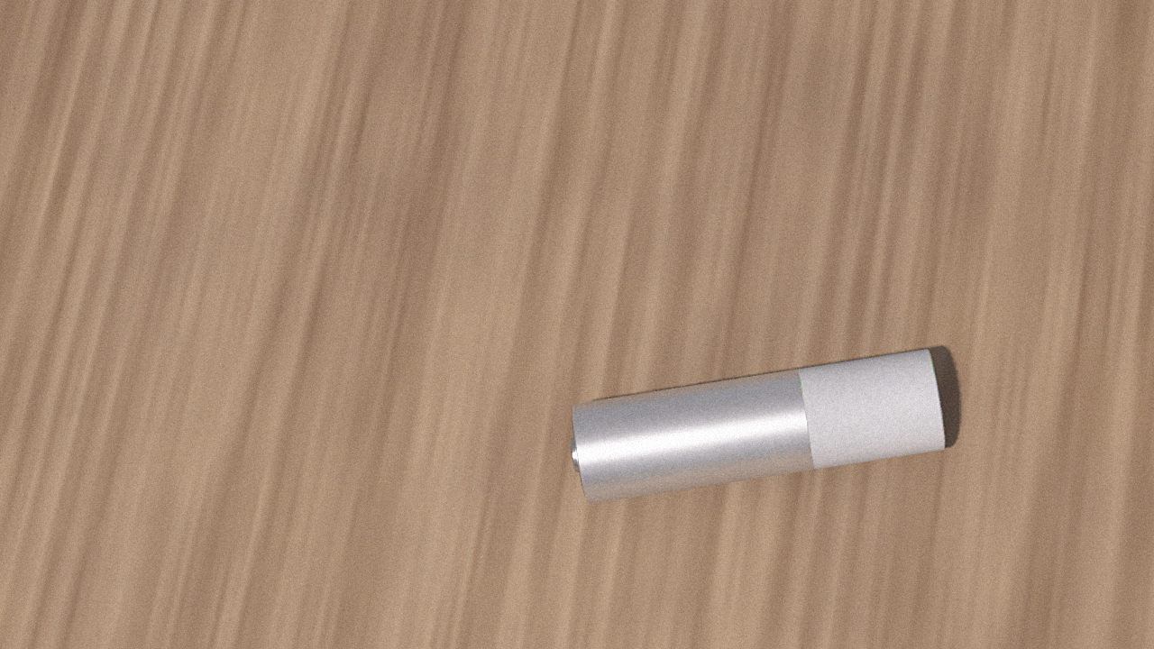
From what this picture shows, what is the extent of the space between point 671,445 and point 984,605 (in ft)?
0.204

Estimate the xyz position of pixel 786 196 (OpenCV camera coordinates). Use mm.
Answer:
(40, -24, 506)

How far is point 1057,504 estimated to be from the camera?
478 mm

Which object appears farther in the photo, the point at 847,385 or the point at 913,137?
the point at 913,137

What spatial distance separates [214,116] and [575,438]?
10.8cm

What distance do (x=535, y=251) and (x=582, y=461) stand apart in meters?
0.052

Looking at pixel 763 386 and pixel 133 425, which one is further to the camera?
pixel 133 425

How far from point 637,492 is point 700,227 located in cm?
5.7

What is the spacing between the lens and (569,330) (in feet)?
1.647

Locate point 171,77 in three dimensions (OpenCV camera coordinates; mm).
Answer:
(-81, -49, 532)

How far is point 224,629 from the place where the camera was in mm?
490

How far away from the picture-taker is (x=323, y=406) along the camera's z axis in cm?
50.3

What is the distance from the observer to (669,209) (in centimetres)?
50.8

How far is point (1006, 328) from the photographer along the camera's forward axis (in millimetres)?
491

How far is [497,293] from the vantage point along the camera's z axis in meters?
0.507

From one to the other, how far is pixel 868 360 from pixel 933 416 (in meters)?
0.016

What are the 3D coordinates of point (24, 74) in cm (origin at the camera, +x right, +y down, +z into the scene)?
(-11.1, -5.0, 53.6)

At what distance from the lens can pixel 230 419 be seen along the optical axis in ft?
1.654

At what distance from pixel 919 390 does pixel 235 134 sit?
14.7 centimetres

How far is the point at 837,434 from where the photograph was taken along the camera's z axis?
1.546ft
